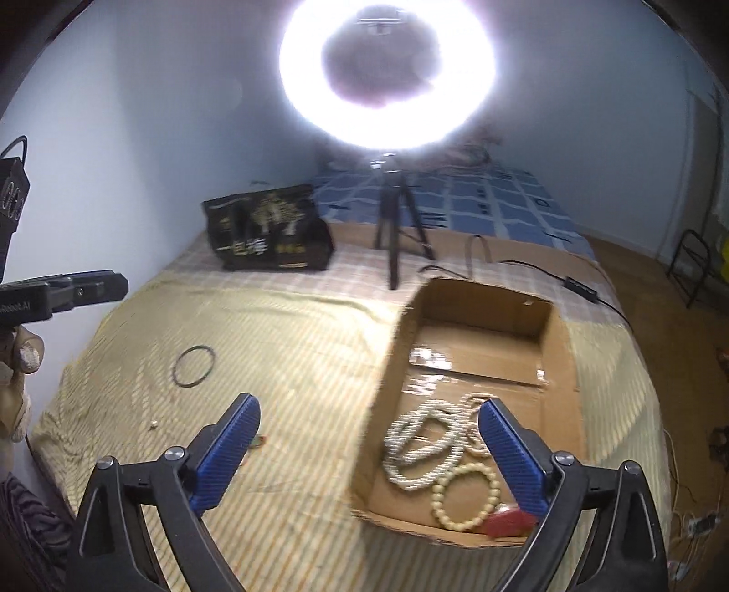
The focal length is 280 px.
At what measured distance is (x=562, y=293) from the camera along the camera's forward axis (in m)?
0.38

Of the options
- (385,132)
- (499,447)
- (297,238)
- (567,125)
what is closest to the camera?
(499,447)

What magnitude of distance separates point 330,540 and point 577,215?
188.6cm

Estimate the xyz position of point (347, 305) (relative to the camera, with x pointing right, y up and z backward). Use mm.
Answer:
(-27, 15, -388)

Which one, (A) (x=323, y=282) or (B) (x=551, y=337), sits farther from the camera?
(A) (x=323, y=282)

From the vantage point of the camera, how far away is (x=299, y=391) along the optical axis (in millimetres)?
290

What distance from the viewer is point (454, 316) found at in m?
0.34

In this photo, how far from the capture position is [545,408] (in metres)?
0.24

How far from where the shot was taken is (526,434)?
0.08 metres

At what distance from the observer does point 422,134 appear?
31.0 centimetres

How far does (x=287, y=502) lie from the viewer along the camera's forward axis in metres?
0.20

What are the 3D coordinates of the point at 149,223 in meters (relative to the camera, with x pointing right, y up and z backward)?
(-0.502, 0.214, -0.477)

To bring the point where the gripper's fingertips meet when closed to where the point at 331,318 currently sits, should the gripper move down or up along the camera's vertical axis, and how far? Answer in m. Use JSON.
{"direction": "up", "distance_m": 0.034}

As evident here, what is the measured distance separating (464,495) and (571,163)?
5.666 feet

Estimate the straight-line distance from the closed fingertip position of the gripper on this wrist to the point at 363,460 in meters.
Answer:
0.09

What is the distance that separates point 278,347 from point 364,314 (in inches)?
4.75

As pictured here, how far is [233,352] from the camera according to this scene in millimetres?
339

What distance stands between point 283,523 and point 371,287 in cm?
33.9

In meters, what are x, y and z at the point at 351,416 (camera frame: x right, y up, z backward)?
(-0.015, -0.099, -0.264)

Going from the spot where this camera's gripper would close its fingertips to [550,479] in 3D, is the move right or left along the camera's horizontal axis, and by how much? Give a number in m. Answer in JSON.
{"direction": "right", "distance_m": 0.051}

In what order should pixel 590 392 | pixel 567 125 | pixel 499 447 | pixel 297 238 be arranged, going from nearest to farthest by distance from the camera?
1. pixel 499 447
2. pixel 590 392
3. pixel 297 238
4. pixel 567 125

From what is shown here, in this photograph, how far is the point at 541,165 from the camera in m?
1.18

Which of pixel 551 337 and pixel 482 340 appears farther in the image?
pixel 482 340

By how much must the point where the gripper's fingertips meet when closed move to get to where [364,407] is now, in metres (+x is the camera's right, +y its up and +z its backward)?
(-0.004, -0.055, -0.142)

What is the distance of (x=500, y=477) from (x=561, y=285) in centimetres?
36.0

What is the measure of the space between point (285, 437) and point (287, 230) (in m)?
0.33

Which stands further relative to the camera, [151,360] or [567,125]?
[567,125]
